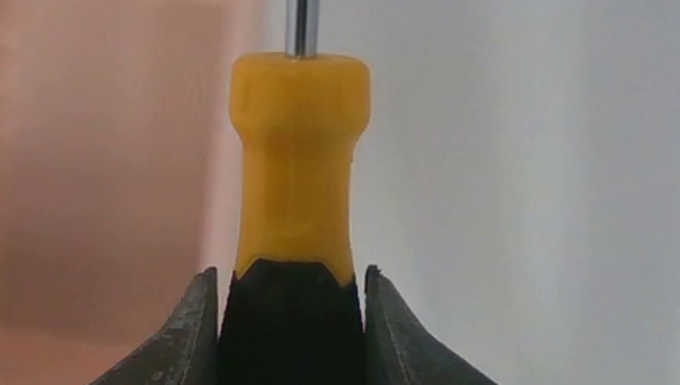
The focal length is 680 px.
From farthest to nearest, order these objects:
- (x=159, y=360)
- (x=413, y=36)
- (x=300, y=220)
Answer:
(x=413, y=36) → (x=300, y=220) → (x=159, y=360)

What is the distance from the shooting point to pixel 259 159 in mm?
126

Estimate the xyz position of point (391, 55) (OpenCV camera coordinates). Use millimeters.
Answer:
(31, -84, 422)

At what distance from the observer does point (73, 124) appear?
0.432 meters

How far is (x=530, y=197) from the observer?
1.391ft

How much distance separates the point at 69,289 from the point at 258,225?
1.167 feet

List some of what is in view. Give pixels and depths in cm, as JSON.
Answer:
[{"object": "screwdriver", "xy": [296, 192], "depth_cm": 12.6}]

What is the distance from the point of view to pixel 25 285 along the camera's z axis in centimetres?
44.0

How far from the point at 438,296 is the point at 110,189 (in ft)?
0.729

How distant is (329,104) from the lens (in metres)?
0.123

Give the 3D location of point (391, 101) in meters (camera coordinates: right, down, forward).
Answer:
(0.031, -0.056, 0.424)

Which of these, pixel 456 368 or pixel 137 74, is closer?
pixel 456 368

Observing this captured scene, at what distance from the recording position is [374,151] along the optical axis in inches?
16.78

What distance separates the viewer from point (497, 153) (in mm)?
423

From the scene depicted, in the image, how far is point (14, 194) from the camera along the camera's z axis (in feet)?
1.430

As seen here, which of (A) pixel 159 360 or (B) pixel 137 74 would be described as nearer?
(A) pixel 159 360

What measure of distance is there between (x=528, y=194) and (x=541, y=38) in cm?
9.4

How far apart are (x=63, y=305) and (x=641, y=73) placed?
0.394 m
